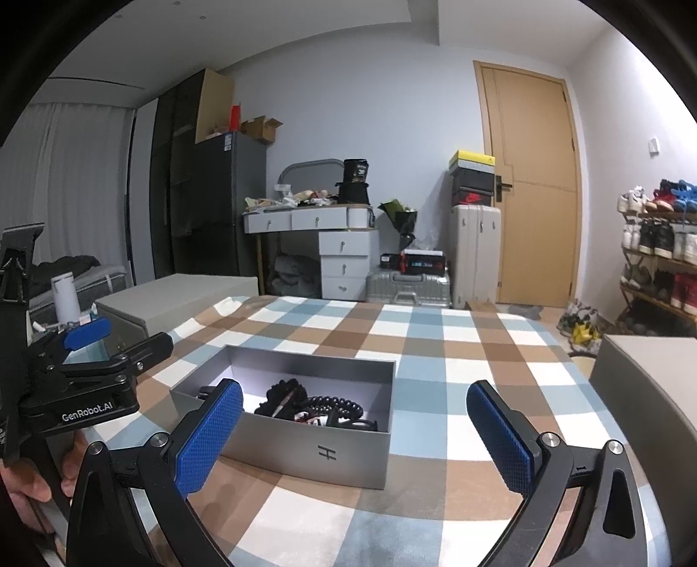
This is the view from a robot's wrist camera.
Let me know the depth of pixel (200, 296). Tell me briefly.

52 cm or so.

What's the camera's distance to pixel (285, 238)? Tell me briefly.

Roughly 223 cm from the viewpoint.

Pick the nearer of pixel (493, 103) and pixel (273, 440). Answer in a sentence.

I'd say pixel (273, 440).

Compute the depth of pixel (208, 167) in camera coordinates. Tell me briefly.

174 cm from the camera.

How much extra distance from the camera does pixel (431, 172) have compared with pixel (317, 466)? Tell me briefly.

167 cm farther.

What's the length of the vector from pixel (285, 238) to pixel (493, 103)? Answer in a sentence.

It comes to 214 cm.

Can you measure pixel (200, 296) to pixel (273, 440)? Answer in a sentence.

The distance is about 47 cm.

